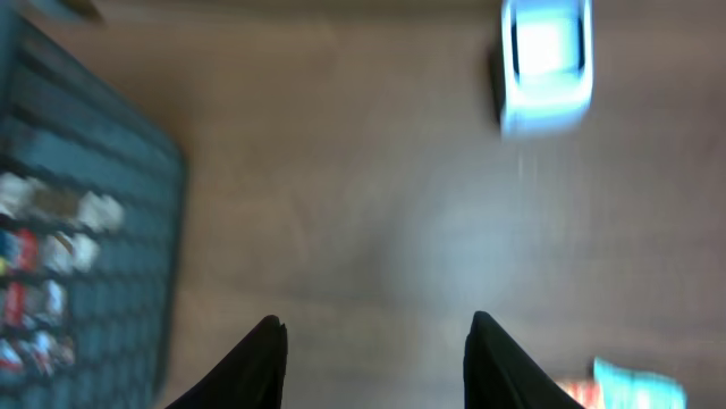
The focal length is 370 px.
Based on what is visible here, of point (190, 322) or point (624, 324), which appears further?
point (190, 322)

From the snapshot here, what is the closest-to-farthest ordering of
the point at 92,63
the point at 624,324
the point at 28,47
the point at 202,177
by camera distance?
the point at 28,47 < the point at 624,324 < the point at 202,177 < the point at 92,63

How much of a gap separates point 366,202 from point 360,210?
0.01 meters

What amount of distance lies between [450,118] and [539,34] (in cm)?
13.2

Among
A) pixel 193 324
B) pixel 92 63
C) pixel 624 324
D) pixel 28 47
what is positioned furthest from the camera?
pixel 92 63

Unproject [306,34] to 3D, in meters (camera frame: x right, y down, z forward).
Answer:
(-0.081, -0.240, 0.517)

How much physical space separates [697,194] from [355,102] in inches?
16.45

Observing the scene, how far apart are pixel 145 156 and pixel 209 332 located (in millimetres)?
219

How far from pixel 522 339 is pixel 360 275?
196 mm

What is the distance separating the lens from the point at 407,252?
0.44 meters

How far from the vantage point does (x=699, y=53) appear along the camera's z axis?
1.477 feet

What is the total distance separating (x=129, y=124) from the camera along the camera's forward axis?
0.36 metres

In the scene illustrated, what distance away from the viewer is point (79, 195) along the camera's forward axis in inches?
11.64

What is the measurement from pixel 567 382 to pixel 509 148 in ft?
0.89

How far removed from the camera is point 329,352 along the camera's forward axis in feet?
1.40

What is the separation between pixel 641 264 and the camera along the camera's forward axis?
16.15 inches

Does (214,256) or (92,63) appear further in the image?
(92,63)

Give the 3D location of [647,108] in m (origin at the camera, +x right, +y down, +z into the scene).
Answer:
(0.344, -0.118, 0.444)

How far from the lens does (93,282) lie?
0.32m

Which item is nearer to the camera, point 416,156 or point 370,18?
point 416,156

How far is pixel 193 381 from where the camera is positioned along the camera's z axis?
43.7 centimetres

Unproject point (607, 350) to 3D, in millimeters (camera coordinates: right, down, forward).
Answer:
(265, 158, 397)

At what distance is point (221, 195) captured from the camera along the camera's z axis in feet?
1.58
